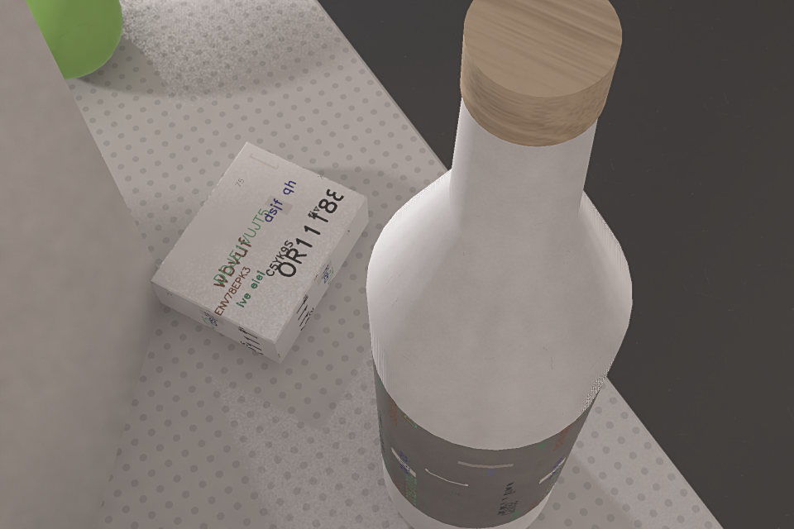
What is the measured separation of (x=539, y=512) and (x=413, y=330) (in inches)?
8.08

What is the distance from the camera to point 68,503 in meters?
0.43

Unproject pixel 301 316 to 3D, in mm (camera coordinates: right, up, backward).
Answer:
(-44, -24, -492)

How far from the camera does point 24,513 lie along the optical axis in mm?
386

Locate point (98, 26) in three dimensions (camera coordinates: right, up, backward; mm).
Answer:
(-148, 118, -532)

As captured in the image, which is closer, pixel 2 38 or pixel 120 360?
pixel 2 38

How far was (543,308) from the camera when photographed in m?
0.27

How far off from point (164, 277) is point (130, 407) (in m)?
0.06

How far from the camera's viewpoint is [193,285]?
1.589 feet

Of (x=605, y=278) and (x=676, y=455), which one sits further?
(x=676, y=455)

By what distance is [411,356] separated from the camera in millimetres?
290

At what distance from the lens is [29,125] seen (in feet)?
1.12

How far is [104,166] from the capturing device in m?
0.41

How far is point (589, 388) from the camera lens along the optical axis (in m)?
0.30

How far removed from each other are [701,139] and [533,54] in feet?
4.21

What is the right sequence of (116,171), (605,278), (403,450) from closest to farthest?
(605,278), (403,450), (116,171)
